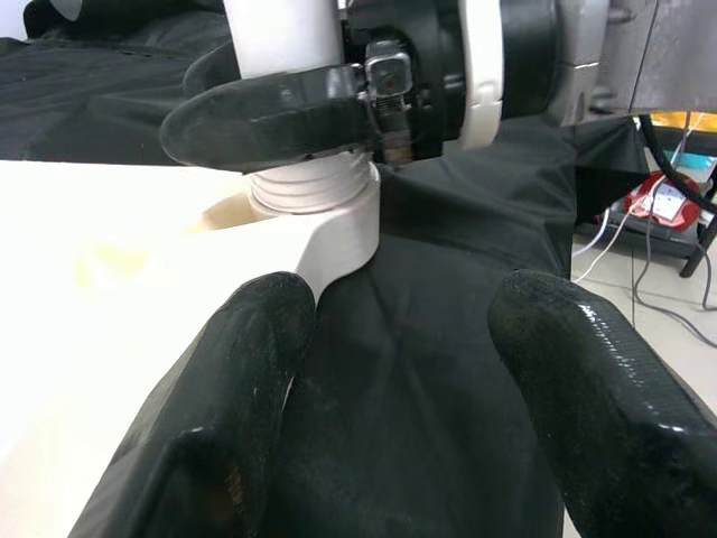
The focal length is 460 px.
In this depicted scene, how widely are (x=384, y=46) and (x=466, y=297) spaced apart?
0.299ft

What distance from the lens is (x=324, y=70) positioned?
127 millimetres

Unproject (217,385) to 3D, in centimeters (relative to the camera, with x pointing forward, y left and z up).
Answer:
(6.1, 2.0, -1.5)

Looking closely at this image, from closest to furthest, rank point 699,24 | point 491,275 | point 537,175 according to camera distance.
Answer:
point 699,24
point 491,275
point 537,175

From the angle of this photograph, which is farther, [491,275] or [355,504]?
[491,275]

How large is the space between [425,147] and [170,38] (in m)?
0.397

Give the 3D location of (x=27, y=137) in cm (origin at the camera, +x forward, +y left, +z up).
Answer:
(28.6, 21.4, 8.6)

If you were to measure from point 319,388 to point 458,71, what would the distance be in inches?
4.09

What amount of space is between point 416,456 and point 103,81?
0.388 m

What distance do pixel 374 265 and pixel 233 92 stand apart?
0.085m

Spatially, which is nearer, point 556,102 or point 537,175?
point 556,102

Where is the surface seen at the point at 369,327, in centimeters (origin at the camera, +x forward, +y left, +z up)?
(16.0, -0.2, -2.0)

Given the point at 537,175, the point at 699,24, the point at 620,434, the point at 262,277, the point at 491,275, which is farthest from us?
the point at 537,175

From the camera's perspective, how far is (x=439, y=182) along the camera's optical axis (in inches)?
8.87

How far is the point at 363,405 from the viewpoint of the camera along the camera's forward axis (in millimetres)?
138

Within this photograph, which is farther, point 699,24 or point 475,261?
point 475,261

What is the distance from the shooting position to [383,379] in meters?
0.145

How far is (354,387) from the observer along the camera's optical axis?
14.3 centimetres

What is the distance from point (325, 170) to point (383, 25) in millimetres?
48

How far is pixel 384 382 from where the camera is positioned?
14.4 centimetres

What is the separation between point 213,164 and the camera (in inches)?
5.48

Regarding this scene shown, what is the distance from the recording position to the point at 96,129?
0.290m

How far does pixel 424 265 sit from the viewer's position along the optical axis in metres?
0.184
